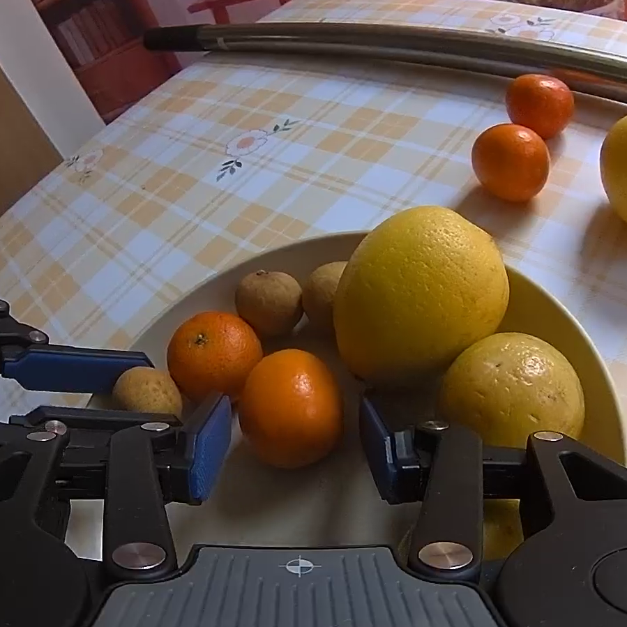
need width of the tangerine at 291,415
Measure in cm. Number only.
3.2
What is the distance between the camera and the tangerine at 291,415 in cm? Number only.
14.5
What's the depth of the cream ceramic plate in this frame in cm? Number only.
16.7
